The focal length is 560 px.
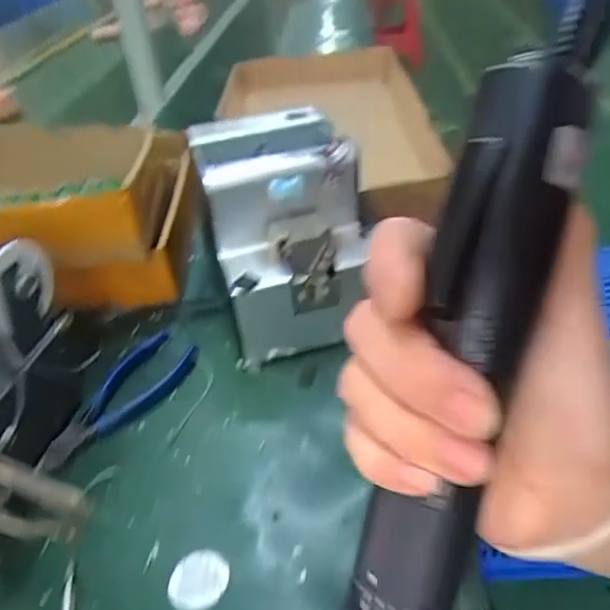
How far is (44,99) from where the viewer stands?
1614 mm

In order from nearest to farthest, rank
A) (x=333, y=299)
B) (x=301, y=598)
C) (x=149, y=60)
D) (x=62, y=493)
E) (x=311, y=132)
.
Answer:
1. (x=62, y=493)
2. (x=301, y=598)
3. (x=333, y=299)
4. (x=311, y=132)
5. (x=149, y=60)

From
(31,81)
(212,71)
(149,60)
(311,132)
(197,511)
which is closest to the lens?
(197,511)

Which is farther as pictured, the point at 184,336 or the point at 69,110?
the point at 69,110

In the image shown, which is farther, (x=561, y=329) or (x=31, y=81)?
(x=31, y=81)

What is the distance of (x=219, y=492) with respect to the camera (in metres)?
0.380

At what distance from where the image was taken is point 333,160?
0.443m

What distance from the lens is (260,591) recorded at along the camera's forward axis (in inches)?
12.75

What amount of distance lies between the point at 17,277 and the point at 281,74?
736mm

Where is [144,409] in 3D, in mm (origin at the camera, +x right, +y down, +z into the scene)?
(-123, 80, 433)

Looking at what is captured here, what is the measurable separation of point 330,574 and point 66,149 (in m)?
0.508

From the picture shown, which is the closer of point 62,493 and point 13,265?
point 62,493

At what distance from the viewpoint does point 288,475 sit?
15.22 inches

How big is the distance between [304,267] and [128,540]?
0.229m

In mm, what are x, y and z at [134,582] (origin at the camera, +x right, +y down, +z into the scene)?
(-100, 162, 330)

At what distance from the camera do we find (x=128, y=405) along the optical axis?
0.432 metres

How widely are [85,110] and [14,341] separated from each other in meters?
1.457

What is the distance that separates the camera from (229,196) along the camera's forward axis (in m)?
0.432

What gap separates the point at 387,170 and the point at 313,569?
74.8cm

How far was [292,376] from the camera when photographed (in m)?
0.463

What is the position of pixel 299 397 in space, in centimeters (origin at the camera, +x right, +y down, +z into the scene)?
(-0.4, 7.4, 45.3)

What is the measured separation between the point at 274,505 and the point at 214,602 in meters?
0.070

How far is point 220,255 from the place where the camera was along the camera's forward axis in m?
0.456
